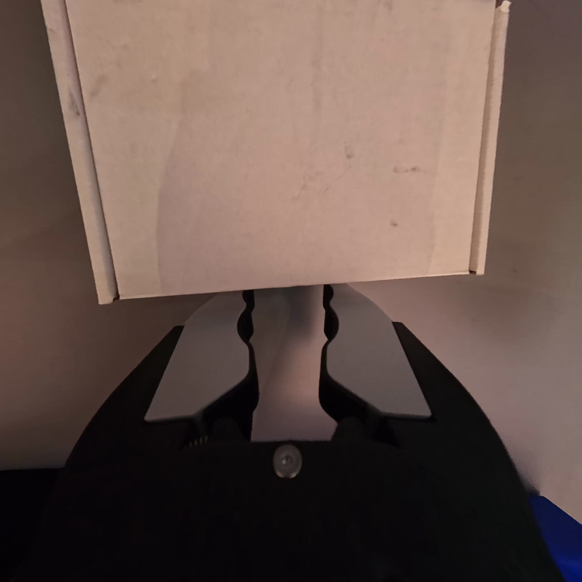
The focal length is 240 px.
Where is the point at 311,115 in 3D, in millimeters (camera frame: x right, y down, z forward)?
(7, -62, 87)

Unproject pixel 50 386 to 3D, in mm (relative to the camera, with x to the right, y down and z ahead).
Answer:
(-138, 55, 140)

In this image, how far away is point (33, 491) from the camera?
13.8cm

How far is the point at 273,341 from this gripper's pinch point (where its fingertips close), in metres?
0.043

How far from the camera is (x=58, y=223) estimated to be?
126mm

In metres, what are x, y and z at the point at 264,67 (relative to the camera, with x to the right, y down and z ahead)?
(-0.009, -0.075, 0.081)

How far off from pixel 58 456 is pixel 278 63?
23.3cm

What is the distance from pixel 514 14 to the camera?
0.144m

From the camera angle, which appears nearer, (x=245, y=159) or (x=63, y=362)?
(x=245, y=159)

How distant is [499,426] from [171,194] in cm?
29.0

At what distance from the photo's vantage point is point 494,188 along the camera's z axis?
0.164 metres

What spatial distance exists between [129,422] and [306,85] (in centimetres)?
11.6

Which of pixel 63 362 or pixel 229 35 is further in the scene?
pixel 63 362

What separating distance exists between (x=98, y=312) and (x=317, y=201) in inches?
5.31

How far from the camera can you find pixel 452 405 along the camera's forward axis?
0.212 ft

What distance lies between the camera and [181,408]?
0.210 ft

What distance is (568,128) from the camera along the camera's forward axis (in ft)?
0.540

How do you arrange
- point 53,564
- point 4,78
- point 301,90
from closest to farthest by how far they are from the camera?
1. point 53,564
2. point 301,90
3. point 4,78

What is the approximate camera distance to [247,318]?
10.4 cm

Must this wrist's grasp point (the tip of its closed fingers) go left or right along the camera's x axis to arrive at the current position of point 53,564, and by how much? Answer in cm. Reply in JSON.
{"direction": "left", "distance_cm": 3.8}

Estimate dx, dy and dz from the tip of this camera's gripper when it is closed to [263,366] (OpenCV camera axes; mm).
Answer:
(-17, 56, 16)

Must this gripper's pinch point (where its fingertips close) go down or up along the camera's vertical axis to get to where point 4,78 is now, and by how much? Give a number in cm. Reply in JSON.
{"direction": "up", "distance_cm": 9.1}

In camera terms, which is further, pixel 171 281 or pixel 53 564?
pixel 171 281

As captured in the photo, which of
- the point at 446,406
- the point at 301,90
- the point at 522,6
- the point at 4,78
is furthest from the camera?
the point at 522,6

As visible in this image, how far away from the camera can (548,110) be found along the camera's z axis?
6.29 inches

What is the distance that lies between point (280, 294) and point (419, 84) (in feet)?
0.376

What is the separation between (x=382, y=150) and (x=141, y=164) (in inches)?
3.38
